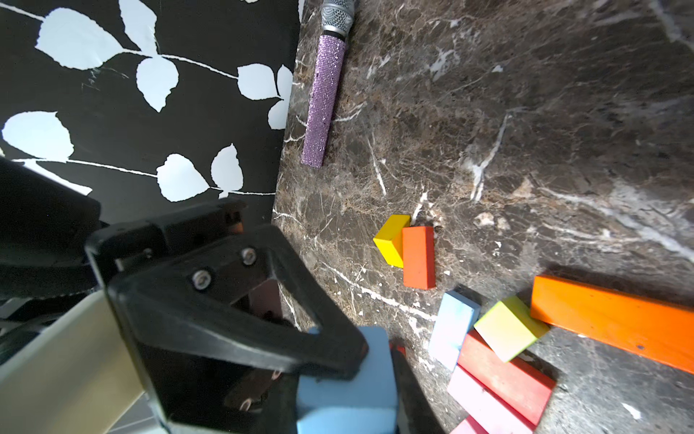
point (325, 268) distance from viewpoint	0.417 m
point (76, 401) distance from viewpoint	0.092 m
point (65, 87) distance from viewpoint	0.411 m
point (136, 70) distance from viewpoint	0.450 m
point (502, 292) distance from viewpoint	0.202 m
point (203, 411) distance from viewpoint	0.104 m
